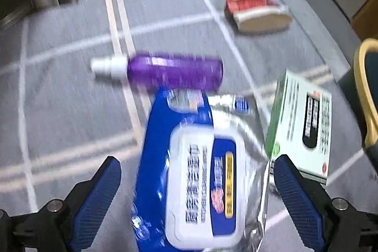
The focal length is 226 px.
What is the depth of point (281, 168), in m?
0.102
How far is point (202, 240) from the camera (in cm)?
14.2
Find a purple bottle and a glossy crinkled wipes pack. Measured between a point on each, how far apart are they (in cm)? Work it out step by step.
Purple bottle: pixel (172, 71), depth ≈ 20.3 cm
Glossy crinkled wipes pack: pixel (198, 183), depth ≈ 15.7 cm
Offset across the image ≈ 9.0 cm
Depth offset = 20.3 - 15.7 = 4.6 cm
Distance = sqrt(offset across the image^2 + depth offset^2) = sqrt(9.0^2 + 4.6^2) = 10.1 cm
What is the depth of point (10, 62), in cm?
19.4
